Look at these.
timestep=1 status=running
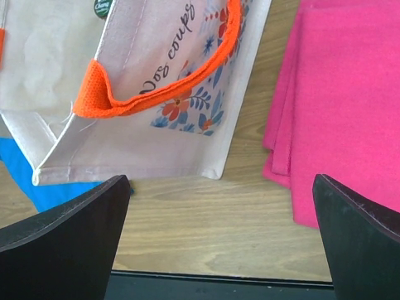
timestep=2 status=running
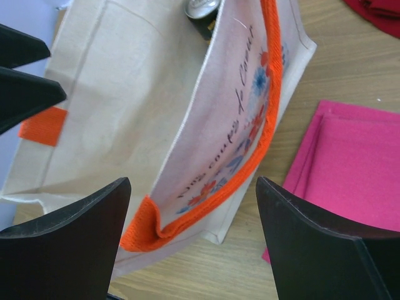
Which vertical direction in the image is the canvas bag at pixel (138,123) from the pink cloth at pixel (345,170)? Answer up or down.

up

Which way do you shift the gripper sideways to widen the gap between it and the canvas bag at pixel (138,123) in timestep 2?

right

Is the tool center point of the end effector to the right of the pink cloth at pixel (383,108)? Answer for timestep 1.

no

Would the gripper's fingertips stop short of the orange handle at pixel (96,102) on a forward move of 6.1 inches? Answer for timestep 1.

no

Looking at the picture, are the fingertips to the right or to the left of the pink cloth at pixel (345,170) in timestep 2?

left

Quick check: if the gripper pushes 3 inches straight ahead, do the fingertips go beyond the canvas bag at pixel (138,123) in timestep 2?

no

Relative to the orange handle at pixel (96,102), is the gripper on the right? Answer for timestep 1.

yes

